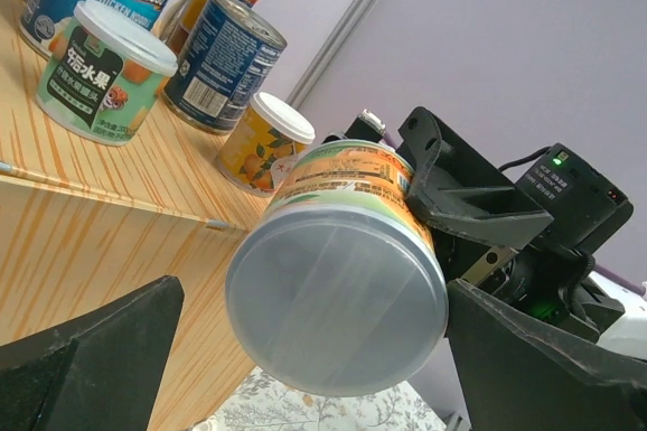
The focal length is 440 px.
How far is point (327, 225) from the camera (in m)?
0.131
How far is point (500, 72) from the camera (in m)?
0.811
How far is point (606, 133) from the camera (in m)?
0.730
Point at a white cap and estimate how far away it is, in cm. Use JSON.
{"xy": [104, 21], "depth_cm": 26.3}
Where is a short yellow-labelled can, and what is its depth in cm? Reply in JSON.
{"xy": [261, 152], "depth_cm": 37.7}
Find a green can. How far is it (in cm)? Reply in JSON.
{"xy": [104, 77], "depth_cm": 26.5}
